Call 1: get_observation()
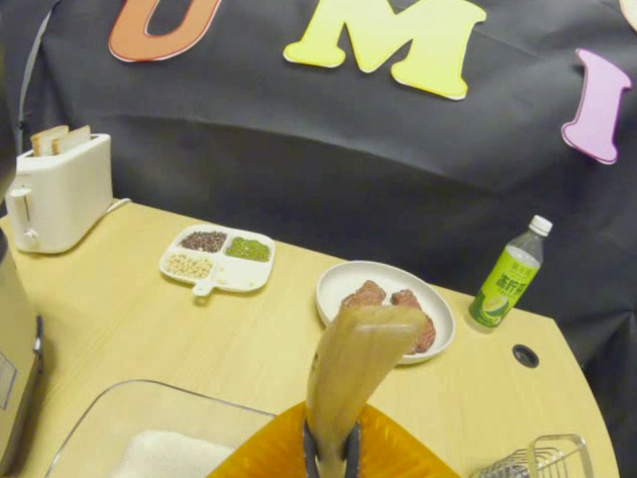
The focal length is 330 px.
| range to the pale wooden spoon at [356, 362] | 0.09 m. |
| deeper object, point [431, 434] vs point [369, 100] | Point [369, 100]. |
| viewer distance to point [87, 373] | 0.24 m. |
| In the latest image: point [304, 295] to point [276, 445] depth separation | 0.34 m. |
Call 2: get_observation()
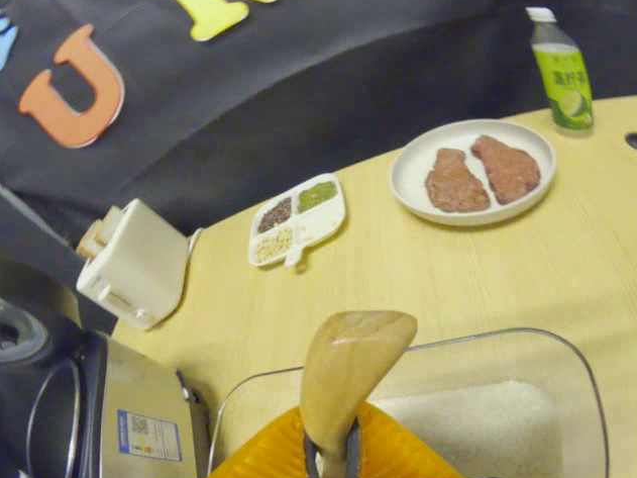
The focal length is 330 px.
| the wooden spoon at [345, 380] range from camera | 0.09 m. |
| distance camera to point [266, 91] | 0.53 m. |
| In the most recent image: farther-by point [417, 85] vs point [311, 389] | 0.40 m. |
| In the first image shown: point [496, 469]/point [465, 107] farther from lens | Point [465, 107]. |
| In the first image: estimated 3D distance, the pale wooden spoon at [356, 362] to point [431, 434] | 0.26 m. |
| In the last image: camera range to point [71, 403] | 0.16 m. |
